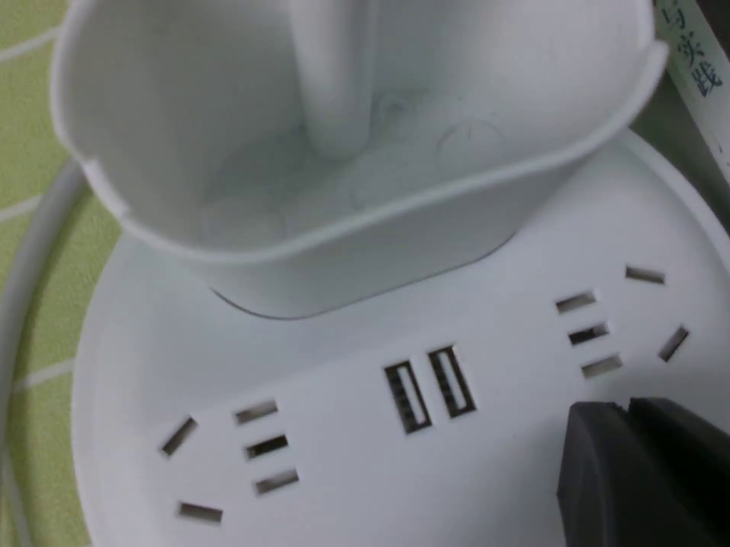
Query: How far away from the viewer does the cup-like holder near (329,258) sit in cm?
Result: 8.2
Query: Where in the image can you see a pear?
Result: pear not found
